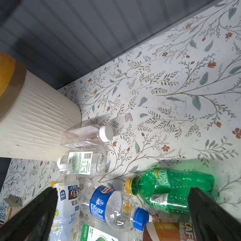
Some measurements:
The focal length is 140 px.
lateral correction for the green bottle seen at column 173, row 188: right
